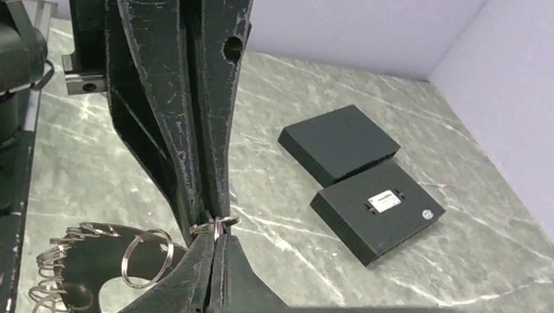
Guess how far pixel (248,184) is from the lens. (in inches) That's 21.7 inches.
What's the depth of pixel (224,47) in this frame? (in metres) Somewhere near 0.169 metres.
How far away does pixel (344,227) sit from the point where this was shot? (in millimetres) It's 537 millimetres away.
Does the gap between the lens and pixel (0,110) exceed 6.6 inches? Yes
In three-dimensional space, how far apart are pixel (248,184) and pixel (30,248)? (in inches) 9.8 inches
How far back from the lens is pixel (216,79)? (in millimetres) Close to 168 millimetres.
